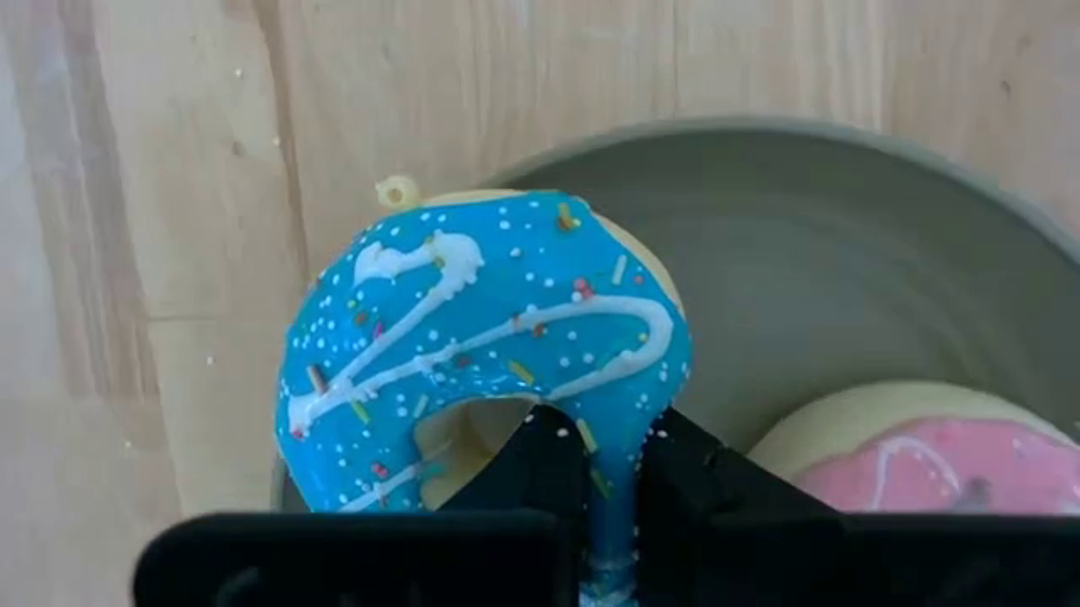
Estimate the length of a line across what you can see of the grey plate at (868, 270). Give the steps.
Physical size ~ 6.9 cm
Opposite edges: (779, 121), (789, 411)
Apparent size = sqrt((789 - 779)**2 + (411 - 121)**2) = 290 px
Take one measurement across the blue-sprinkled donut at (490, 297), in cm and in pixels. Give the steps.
Physical size ~ 6.2 cm
Opposite edges: (300, 310), (654, 416)
Apparent size = sqrt((654 - 300)**2 + (416 - 310)**2) = 370 px
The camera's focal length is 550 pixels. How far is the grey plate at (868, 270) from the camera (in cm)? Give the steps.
Depth = focal length * physical size / apparent size = 550 * 6.9 / 290 = 13.1 cm
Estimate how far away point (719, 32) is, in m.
0.124
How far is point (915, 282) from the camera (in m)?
0.127
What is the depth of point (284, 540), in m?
0.035
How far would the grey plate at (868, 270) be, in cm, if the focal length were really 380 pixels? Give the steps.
Depth = focal length * physical size / apparent size = 380 * 6.9 / 290 = 9.0 cm
